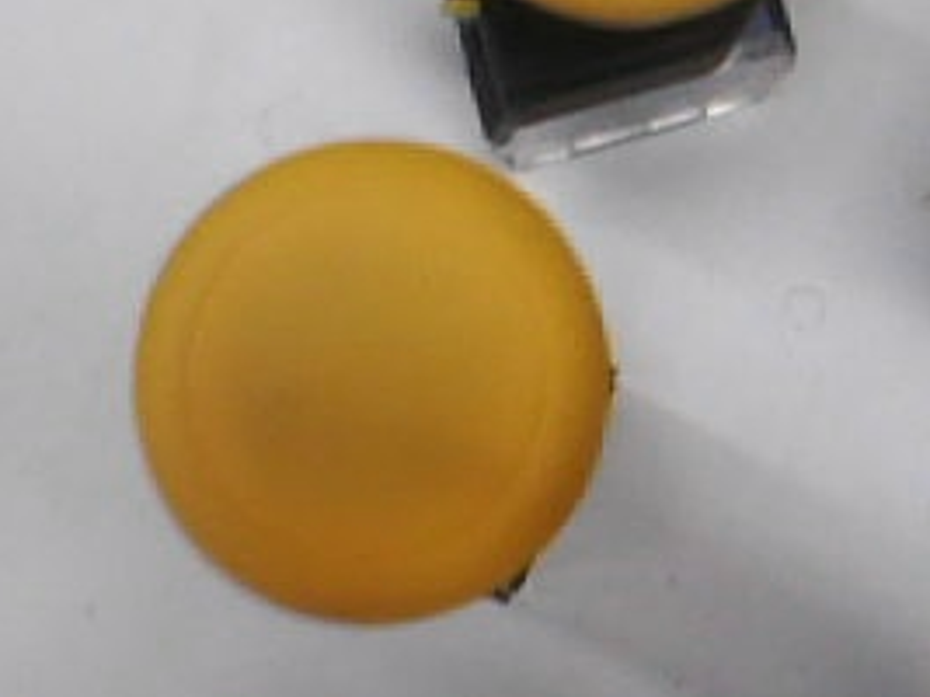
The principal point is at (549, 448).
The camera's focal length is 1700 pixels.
x, y, z in cm of the yellow button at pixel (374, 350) relative to the camera (x right, y down, z forward)?
Answer:
(-1.4, -0.8, 13.4)
